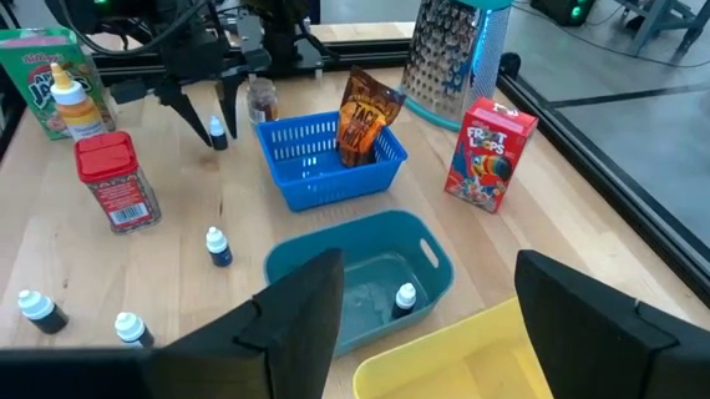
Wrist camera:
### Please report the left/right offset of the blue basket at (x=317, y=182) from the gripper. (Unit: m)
0.096 m to the left.

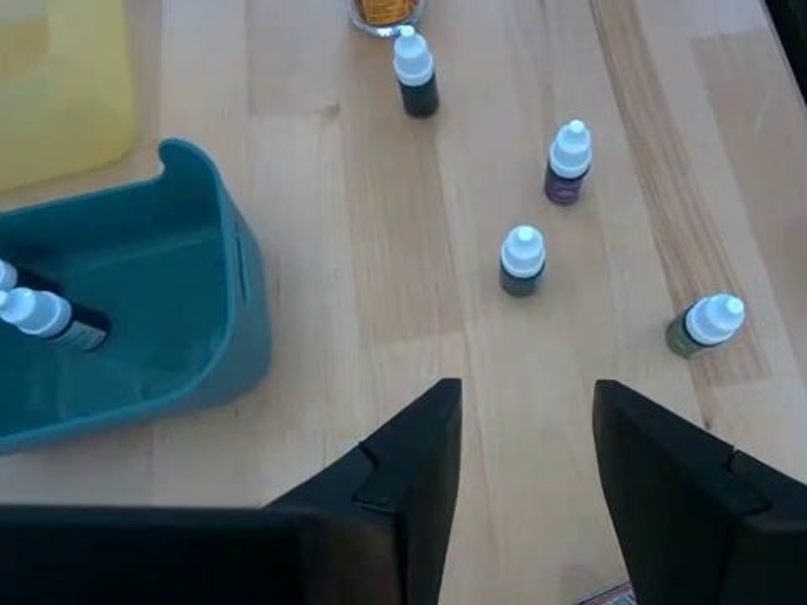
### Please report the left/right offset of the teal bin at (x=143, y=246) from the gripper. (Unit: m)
0.168 m to the left.

